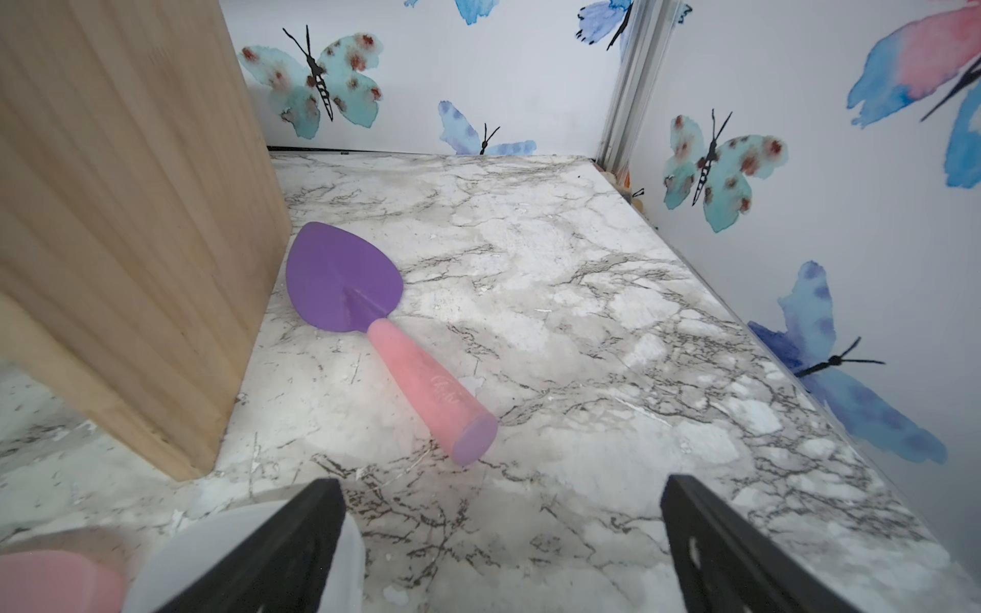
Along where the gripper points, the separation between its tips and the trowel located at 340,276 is 17 centimeters.
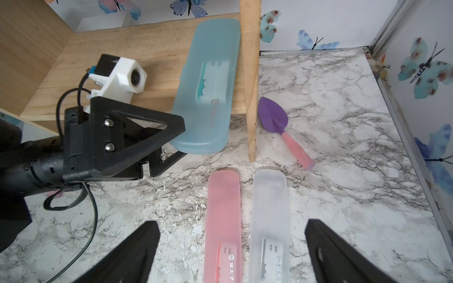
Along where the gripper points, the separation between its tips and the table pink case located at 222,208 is 18 centimeters.
